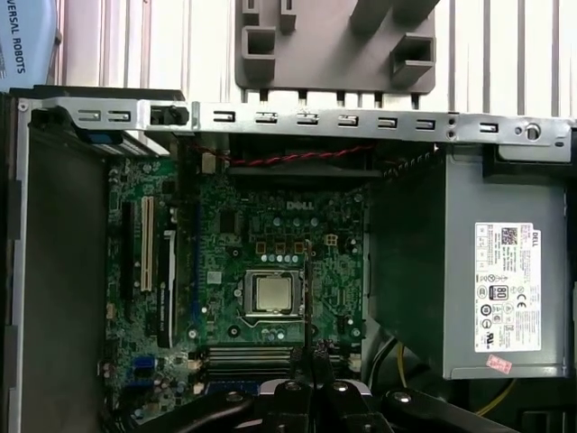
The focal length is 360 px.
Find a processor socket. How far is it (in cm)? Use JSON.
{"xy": [271, 290], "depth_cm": 34.1}
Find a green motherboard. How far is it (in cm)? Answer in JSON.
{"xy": [207, 265], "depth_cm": 34.2}
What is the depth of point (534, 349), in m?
0.216
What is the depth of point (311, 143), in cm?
20.3
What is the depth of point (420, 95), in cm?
37.2
